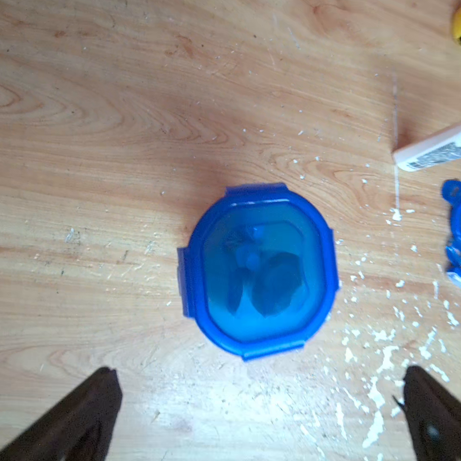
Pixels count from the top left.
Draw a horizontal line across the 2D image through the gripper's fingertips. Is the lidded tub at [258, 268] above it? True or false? True.
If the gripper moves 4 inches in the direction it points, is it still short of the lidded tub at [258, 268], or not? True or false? False.
